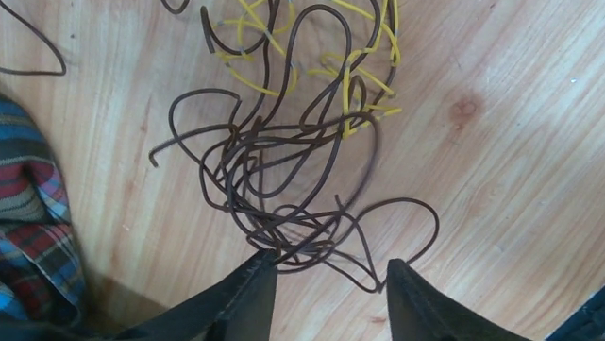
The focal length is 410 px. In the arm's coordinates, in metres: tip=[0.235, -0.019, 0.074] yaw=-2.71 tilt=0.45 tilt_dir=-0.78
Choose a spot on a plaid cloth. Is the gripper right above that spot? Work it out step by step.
Plaid cloth: at (4, 275)
Where the gripper would land: (354, 191)
Offset right in the image ≈ -0.188 m
Offset up in the image ≈ -0.050 m
Image right, in the arm's axes = (cos(yaw), sin(yaw)) = (cos(-2.71), sin(-2.71)) = (-0.908, -0.418)
Image up, in the arm's axes = (-sin(yaw), cos(yaw)) = (0.418, -0.908)
Move = offset right × image right + offset up × image up = -0.188 × (-0.908, -0.418) + (-0.050) × (0.418, -0.908) = (0.150, 0.124) m
Target = tip + move = (0.235, -0.019) + (0.150, 0.124) = (0.385, 0.105) m
Length of the move = √(0.150² + 0.124²) = 0.195 m
Lined up (within 0.02 m)? 0.195 ≥ 0.02, so no
